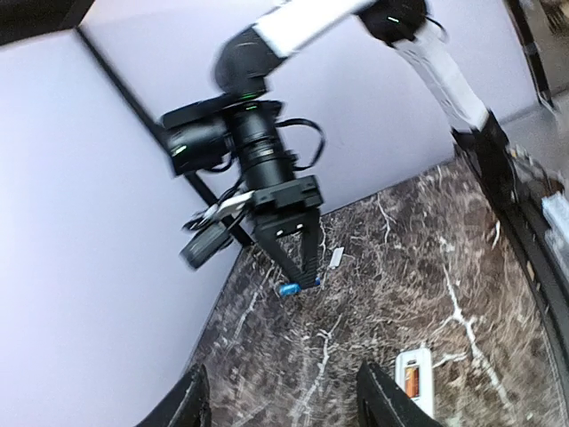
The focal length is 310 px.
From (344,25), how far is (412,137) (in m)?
0.330

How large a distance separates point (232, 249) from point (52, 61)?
32.47 inches

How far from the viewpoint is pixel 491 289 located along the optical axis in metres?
0.351

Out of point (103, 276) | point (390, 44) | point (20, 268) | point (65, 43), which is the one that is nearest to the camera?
point (390, 44)

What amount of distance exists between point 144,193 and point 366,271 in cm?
61.3

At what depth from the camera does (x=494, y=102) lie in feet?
1.953

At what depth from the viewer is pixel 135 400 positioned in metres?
0.536

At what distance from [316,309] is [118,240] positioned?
49.3cm

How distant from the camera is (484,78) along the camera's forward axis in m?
0.571

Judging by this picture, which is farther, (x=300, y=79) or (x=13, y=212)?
(x=300, y=79)

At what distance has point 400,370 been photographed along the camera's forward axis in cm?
33.8

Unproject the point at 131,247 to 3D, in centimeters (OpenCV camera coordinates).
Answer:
(-36.4, 8.2, 70.0)

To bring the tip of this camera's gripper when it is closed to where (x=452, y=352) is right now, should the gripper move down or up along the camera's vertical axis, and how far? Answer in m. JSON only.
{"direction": "down", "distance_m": 0.126}

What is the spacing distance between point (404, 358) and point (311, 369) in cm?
16.5

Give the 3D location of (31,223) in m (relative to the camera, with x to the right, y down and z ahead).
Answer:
(-0.524, 0.019, 0.504)

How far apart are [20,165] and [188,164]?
53.4 centimetres

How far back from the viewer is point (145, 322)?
64.8cm

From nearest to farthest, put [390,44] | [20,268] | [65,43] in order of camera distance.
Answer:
[390,44] → [20,268] → [65,43]

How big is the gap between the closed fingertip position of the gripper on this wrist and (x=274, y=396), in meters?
0.432

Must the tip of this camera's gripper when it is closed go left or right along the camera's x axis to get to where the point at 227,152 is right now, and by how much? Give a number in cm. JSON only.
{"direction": "left", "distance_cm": 5.5}

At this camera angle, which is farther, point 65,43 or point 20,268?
point 65,43

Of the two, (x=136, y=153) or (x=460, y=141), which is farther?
(x=136, y=153)

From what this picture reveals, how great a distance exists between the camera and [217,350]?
635 mm

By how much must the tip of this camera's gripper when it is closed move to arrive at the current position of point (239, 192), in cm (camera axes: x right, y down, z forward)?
(-4.0, -7.6, 21.3)

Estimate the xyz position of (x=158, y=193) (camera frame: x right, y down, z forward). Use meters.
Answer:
(-0.342, -0.062, 0.837)

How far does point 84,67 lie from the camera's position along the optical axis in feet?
2.378

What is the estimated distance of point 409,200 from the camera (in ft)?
2.093
